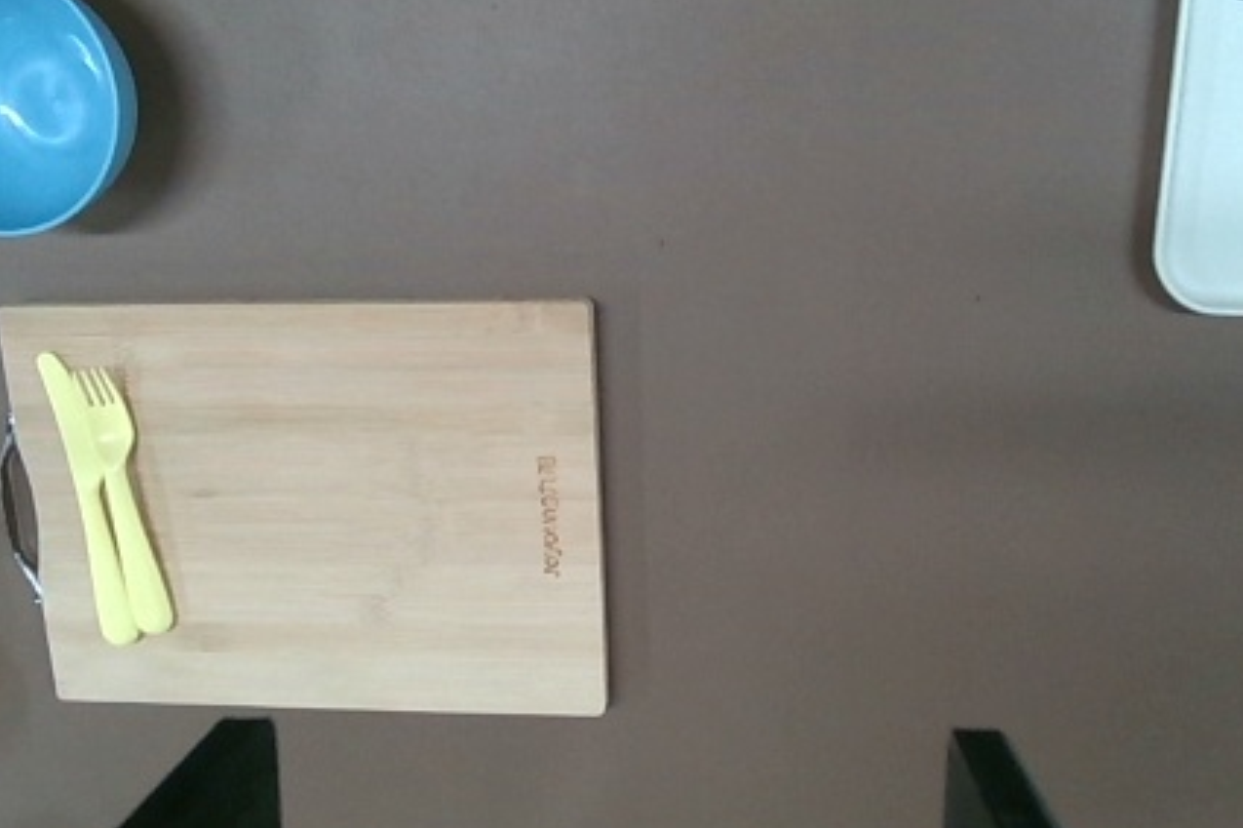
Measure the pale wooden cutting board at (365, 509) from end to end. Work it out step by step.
Actual size ≈ 32.4 cm
Endpoints: (37, 512), (599, 508)
Apparent size = √((599 - 37)² + (512 - 508)²) = 562 px
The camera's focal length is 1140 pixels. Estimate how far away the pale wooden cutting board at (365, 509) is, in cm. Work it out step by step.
Depth = focal length × actual size / apparent size = 1140 × 32.4 / 562 = 65.7 cm
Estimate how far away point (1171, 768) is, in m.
0.64
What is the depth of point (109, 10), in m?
0.59
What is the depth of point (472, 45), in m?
0.58
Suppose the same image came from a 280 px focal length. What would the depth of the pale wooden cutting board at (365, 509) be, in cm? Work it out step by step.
Depth = focal length × actual size / apparent size = 280 × 32.4 / 562 = 16.1 cm
